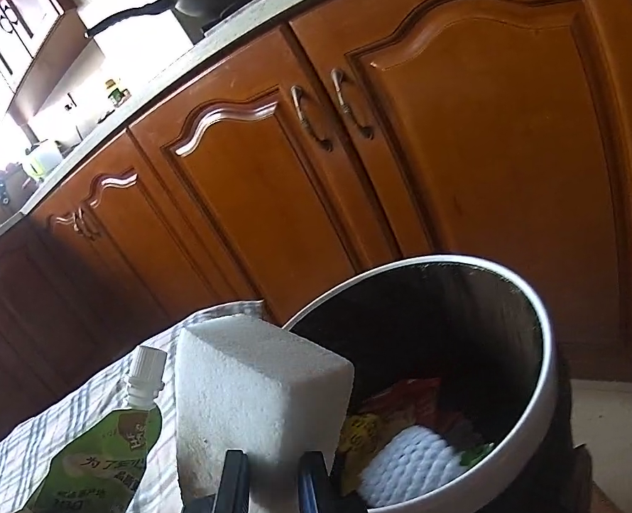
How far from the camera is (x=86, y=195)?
42.93 inches

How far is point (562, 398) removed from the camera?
7.59 inches

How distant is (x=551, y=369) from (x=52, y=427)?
1.614 feet

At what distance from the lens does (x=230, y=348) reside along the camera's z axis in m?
0.11

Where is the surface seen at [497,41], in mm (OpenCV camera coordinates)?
(218, -267, 448)

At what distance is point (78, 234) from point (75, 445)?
1279mm

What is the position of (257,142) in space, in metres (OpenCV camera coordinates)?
(-0.094, -0.195, 0.719)

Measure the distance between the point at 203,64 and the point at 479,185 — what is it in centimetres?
46.2

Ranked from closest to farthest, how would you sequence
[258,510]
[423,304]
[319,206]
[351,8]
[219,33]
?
[258,510], [423,304], [351,8], [219,33], [319,206]

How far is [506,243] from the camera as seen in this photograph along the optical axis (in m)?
0.61

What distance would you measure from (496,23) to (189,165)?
0.61 meters

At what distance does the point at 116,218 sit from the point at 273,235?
20.32 inches

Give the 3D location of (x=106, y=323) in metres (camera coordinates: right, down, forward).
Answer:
(-0.830, 0.244, 1.581)

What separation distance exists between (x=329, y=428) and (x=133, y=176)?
0.95 metres

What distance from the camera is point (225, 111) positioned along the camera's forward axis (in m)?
0.70

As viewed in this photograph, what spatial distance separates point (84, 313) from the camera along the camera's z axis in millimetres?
1519

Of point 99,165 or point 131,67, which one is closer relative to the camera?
point 99,165

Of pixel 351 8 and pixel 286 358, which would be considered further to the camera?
pixel 351 8

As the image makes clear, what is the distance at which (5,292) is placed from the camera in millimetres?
1298

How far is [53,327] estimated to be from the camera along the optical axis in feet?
4.66

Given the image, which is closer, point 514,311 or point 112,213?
point 514,311

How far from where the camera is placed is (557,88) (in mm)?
443

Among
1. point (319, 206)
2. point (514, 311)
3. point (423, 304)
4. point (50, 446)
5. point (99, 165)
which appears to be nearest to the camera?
point (514, 311)
